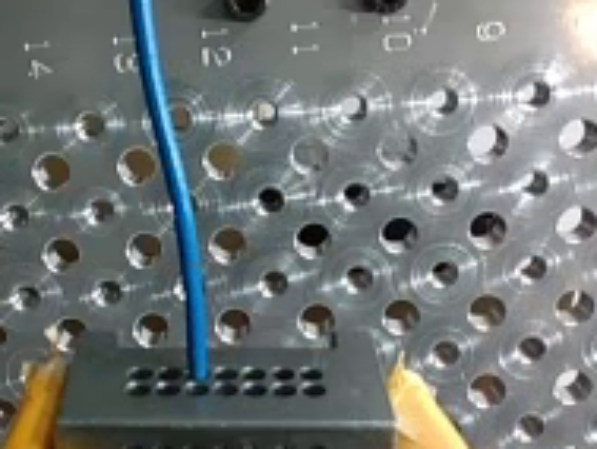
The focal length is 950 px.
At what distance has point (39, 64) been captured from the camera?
21.2cm

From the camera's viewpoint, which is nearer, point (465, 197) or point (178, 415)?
point (178, 415)

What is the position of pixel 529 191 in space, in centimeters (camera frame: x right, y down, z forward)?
(5.3, -0.7, 22.5)

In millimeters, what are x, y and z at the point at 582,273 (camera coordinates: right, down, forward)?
(66, 12, 229)

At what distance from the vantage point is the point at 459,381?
0.764 ft

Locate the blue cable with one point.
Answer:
(165,128)

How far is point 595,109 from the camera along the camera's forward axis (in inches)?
8.67

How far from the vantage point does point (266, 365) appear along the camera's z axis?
13.3 cm

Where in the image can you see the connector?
(225, 396)

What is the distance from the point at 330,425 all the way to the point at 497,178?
114 millimetres

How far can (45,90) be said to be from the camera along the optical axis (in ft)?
0.699

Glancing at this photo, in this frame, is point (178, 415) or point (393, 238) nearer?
point (178, 415)

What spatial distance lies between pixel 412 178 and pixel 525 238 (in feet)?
0.099

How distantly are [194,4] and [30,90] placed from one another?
4.2 centimetres

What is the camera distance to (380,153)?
0.722ft

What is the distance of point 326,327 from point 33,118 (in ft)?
0.279

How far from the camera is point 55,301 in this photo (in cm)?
22.4

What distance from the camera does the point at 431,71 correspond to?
0.710ft

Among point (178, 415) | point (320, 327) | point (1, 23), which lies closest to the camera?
point (178, 415)
